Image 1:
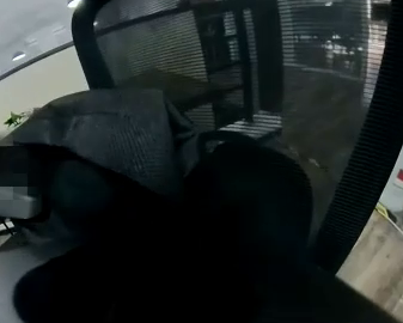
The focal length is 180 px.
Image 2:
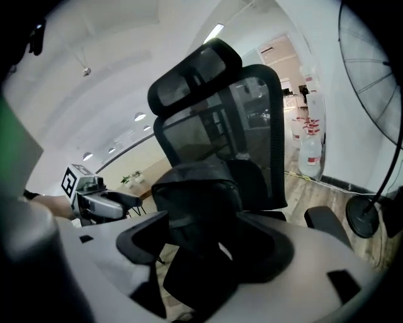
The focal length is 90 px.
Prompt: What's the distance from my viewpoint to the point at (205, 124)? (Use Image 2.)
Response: Roughly 13.4 inches

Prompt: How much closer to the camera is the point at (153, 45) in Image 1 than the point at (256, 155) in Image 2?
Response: 2.9 inches

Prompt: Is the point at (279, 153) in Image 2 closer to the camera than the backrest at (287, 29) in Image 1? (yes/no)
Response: No

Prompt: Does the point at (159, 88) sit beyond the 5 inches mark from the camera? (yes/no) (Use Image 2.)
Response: Yes

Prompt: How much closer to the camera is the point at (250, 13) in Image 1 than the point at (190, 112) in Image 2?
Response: 6.7 inches

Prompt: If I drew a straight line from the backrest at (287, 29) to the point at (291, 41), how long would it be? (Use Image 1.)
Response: Roughly 0.5 inches

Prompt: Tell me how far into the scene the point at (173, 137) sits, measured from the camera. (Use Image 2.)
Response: Roughly 16.0 inches

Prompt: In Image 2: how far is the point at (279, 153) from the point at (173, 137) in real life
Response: Roughly 16.2 inches

